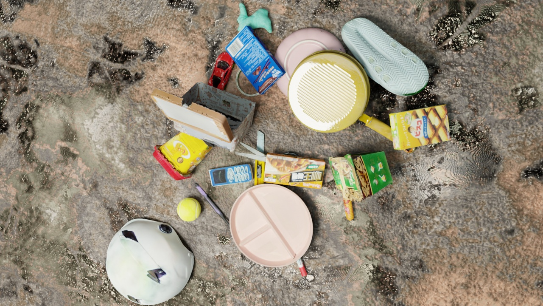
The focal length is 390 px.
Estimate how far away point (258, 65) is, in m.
0.979
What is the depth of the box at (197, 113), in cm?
93.9
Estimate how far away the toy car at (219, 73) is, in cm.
103.7
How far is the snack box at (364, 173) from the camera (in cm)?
94.9
